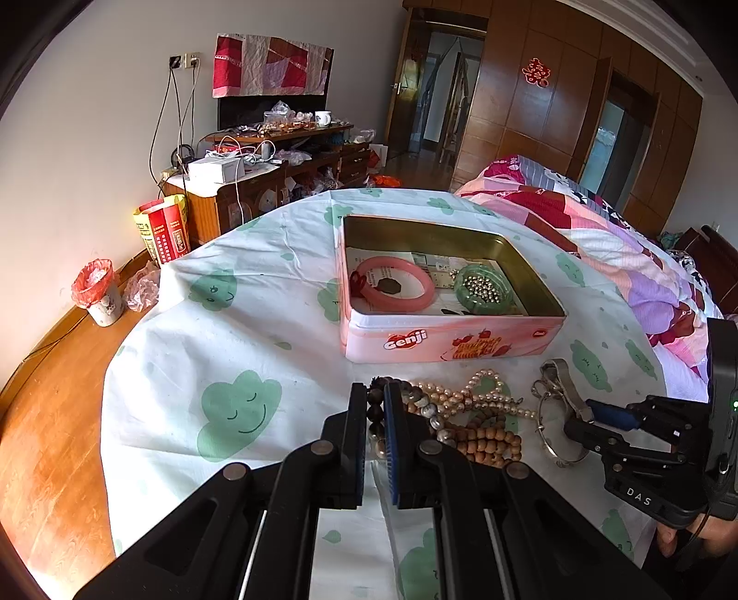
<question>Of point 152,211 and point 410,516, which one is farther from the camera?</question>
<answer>Point 152,211, I'd say.</answer>
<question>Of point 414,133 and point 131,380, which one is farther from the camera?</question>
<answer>Point 414,133, I'd say.</answer>
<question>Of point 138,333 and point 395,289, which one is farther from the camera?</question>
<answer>Point 395,289, I'd say.</answer>
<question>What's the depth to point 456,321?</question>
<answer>It's about 18.8 centimetres away.</answer>
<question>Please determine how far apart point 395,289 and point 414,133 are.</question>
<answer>Close to 427.4 centimetres.</answer>
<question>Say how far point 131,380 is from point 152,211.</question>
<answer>It comes to 121.5 centimetres.</answer>
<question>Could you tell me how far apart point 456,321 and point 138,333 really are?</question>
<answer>I'd say 24.3 centimetres.</answer>
